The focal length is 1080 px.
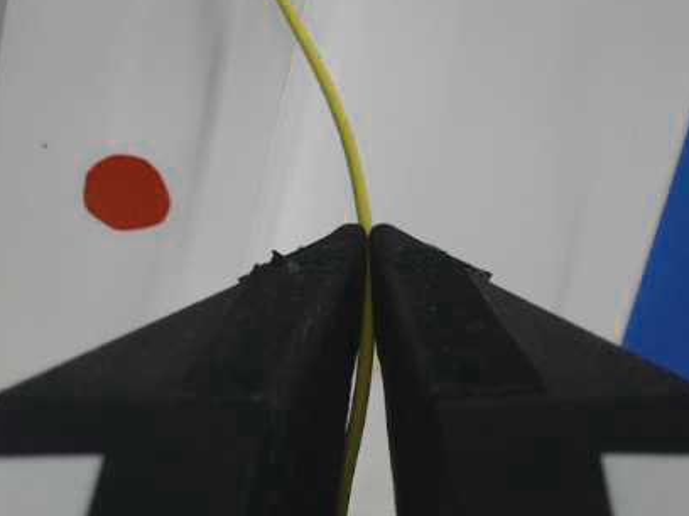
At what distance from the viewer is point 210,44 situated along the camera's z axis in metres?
0.203

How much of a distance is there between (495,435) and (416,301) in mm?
41

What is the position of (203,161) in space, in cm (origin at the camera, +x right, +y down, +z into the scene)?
(-2.8, -1.9, 21.1)

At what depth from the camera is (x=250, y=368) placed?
3.34 inches

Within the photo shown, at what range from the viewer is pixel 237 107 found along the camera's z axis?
8.18 inches

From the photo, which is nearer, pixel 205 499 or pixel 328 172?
pixel 205 499

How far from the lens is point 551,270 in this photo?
24.7 cm

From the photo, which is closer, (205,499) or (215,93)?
(205,499)

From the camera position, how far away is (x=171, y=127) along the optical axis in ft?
0.683

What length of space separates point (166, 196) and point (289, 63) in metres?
0.036

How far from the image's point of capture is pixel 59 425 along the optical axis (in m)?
0.074

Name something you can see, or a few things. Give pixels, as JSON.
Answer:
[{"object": "solder", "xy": [326, 85]}]

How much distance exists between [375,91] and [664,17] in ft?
0.215

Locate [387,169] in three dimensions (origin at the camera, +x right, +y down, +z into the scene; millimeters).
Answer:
(10, -20, 238)

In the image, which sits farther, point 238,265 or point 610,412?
point 238,265

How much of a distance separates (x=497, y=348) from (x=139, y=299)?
0.137m

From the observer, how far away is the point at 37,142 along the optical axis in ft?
0.683

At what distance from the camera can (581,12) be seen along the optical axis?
0.232 metres
